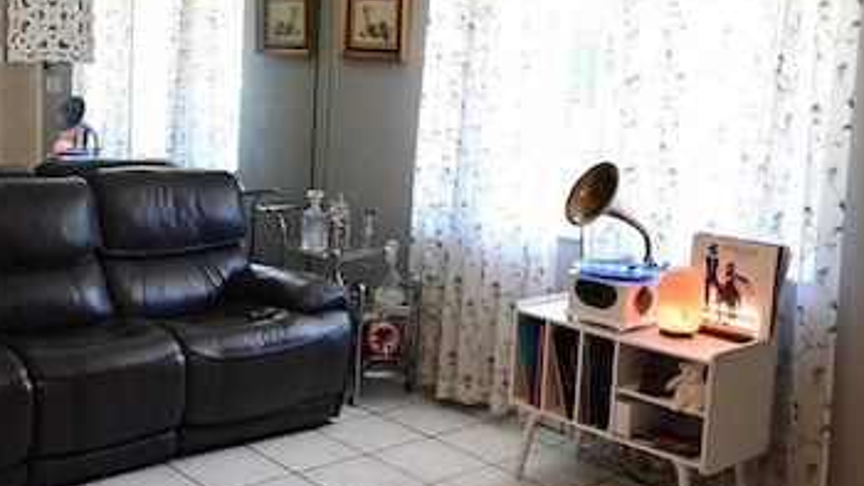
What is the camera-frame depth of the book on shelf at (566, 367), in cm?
362.3
